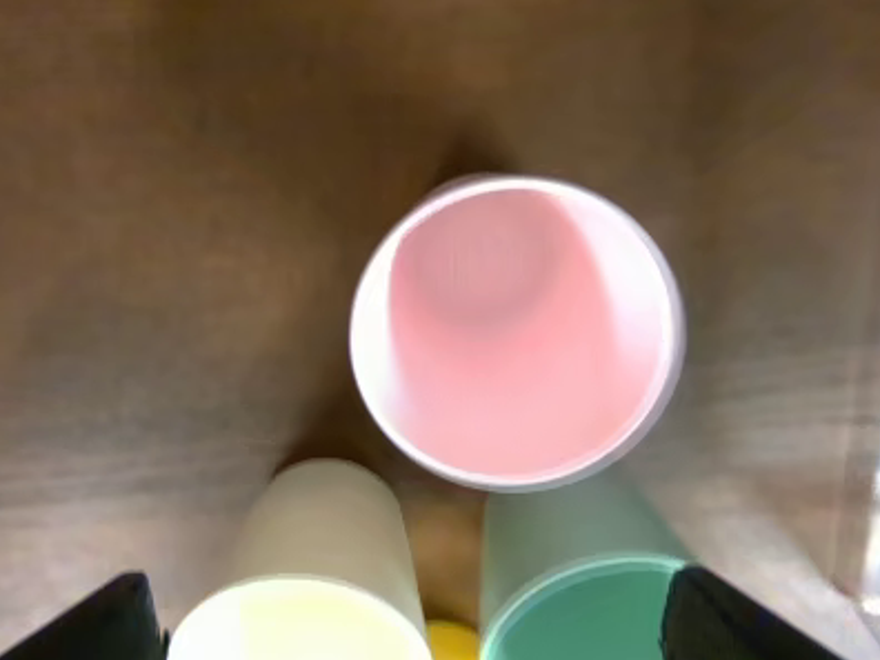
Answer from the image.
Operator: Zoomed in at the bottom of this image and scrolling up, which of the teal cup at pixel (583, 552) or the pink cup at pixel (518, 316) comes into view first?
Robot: the teal cup
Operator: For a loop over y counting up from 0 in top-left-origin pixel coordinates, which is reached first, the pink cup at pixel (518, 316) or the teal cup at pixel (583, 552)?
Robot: the pink cup
